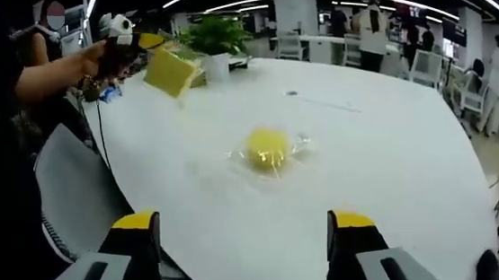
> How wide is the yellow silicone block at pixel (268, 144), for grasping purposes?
Roughly 2.9in.
